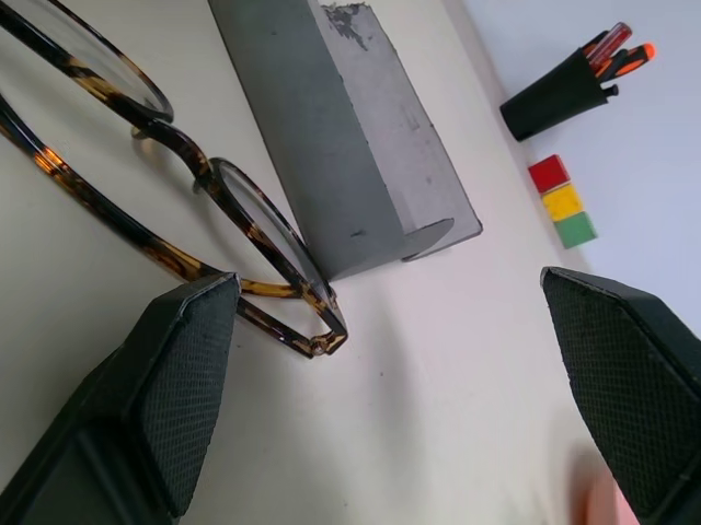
Along the viewing direction, how far away is pixel 160,261?

109 mm.

Quick one: depth of pixel 394,374?

168 mm.

Which object has the greater depth, pixel 415,489 or pixel 596,389?

Pixel 415,489.

Depth to pixel 92,286, please.

94 mm.

What's the depth to pixel 317,282?

147 mm.

Need depth of pixel 236,137 from the camera.

161 mm.

Any idea how far pixel 415,489 is from pixel 92,286?

122 mm.

Straight-line distance, pixel 394,374 to pixel 596,389?

94 mm.

